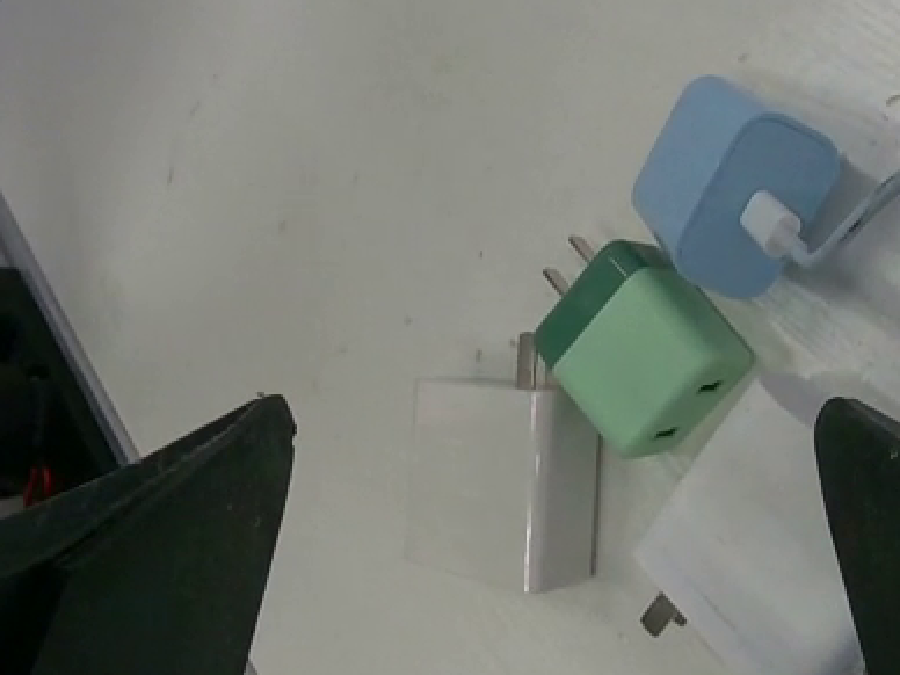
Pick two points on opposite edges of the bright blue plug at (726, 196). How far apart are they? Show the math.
True size ≈ 4.1 cm
Opposite edges: (683, 274), (774, 112)
Size in pixels = √((774 - 683)² + (274 - 112)²) = 186 px
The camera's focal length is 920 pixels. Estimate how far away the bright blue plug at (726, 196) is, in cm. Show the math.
Distance from the camera = focal length · true size / size in pixels = 920 · 4.1 / 186 = 20.3 cm
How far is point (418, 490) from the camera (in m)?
0.274
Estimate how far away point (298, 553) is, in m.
0.354
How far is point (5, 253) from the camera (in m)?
0.538
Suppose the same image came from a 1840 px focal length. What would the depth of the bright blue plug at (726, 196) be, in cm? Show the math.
Distance from the camera = focal length · true size / size in pixels = 1840 · 4.1 / 186 = 40.6 cm
